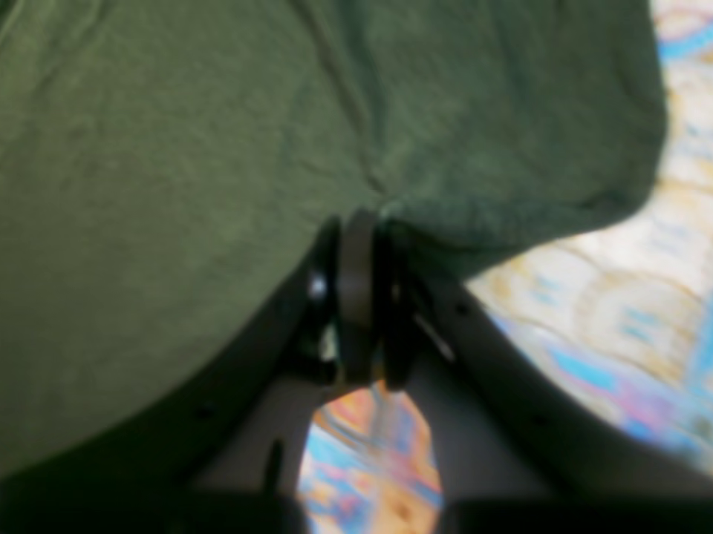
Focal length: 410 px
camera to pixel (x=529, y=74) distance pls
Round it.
Pixel (x=529, y=74) sits about 0.13 metres away.
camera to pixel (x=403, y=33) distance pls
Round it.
Pixel (x=403, y=33) sits about 0.15 metres away.
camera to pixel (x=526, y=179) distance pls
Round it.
Pixel (x=526, y=179) sits about 0.13 metres away.
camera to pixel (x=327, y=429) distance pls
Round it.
Pixel (x=327, y=429) sits about 0.20 metres away.
